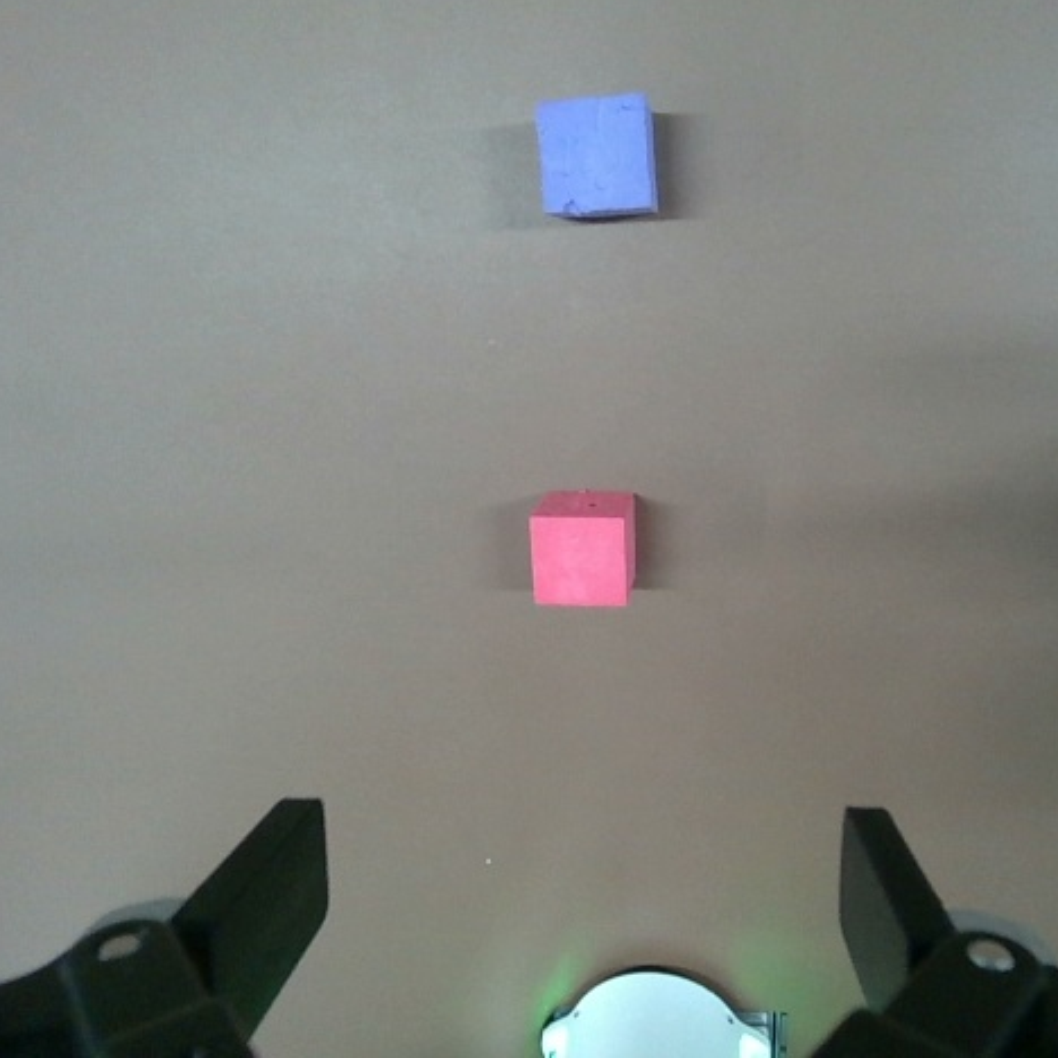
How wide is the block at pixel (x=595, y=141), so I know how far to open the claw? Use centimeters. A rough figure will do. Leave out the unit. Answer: 6
